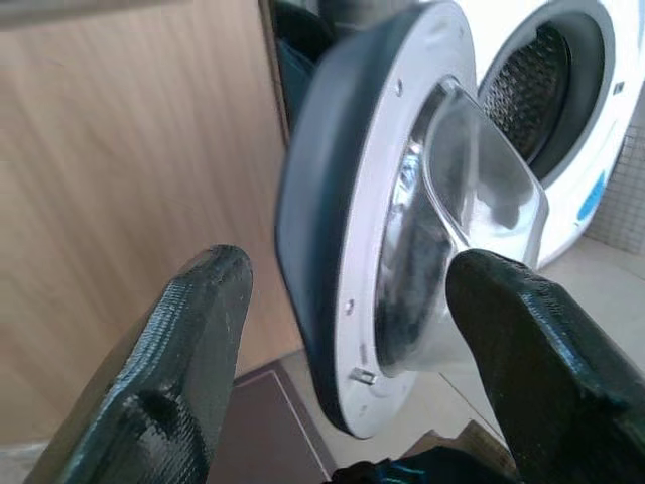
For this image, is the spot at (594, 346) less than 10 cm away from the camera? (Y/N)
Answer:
Y
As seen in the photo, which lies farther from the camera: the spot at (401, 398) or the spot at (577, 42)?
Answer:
the spot at (577, 42)
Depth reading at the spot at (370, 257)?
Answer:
31.1 cm
